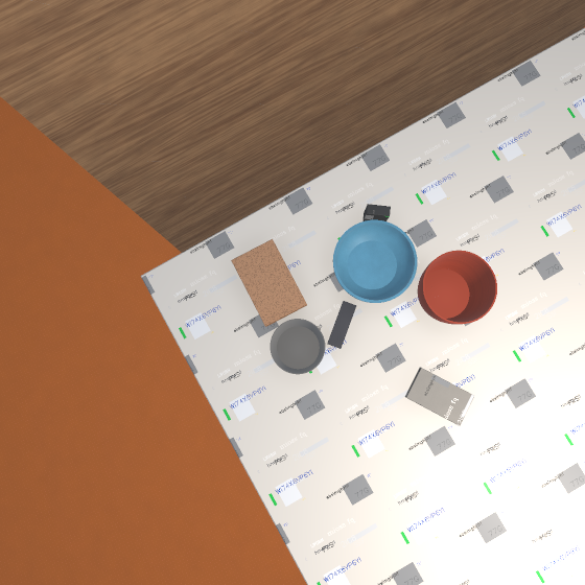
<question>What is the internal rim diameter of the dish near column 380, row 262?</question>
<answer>approximately 132 millimeters</answer>
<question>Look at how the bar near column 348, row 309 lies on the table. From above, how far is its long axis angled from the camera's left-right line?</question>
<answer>approximately 69 deg</answer>
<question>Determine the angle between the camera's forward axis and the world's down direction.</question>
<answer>approximately 7 deg</answer>
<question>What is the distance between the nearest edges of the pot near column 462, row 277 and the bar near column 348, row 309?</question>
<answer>approximately 103 millimeters</answer>
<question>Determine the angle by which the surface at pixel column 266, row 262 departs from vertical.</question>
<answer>approximately 90 deg</answer>
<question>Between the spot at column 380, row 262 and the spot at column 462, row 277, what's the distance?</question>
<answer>approximately 143 millimeters</answer>
